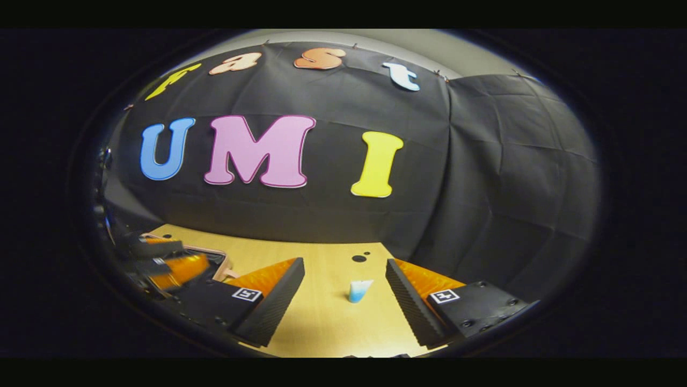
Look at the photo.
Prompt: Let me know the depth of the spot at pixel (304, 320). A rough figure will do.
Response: about 0.26 m

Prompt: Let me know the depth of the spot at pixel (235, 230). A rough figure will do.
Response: about 0.55 m

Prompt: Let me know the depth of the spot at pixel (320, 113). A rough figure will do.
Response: about 0.43 m

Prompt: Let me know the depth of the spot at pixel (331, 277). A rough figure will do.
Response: about 0.46 m

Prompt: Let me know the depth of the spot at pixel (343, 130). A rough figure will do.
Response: about 0.48 m

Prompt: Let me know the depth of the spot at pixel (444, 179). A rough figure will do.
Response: about 0.67 m

